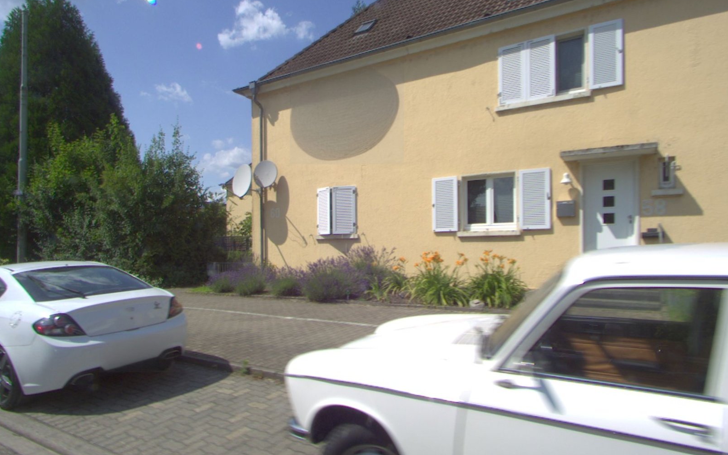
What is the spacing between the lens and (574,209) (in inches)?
386

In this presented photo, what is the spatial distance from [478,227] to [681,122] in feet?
14.5

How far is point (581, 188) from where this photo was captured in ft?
32.4

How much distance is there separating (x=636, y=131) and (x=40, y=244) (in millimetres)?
21353

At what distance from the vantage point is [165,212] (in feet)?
48.0

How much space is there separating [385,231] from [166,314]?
26.3 feet

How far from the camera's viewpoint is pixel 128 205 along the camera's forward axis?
46.8 ft

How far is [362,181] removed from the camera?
41.6 ft

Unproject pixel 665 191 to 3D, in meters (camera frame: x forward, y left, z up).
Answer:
(9.06, -5.94, 0.67)

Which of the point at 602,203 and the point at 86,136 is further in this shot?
the point at 86,136

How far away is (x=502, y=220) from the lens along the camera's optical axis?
10.9 m

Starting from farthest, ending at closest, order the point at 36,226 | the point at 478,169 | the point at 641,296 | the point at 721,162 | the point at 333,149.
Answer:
the point at 36,226
the point at 333,149
the point at 478,169
the point at 721,162
the point at 641,296

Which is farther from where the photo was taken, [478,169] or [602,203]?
[478,169]

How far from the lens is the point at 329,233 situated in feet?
42.2

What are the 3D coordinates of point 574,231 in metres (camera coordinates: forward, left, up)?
(9.89, -4.58, -0.10)

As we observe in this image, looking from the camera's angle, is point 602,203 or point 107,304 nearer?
point 107,304

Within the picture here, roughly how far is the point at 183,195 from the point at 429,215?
324 inches

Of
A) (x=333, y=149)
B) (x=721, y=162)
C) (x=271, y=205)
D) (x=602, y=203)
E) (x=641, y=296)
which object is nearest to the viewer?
(x=641, y=296)

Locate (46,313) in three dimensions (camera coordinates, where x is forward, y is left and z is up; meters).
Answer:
(3.88, 2.85, -0.74)

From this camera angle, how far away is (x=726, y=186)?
863 centimetres

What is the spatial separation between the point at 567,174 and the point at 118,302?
29.5 ft

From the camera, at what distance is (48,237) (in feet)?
58.7

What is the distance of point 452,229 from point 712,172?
203 inches
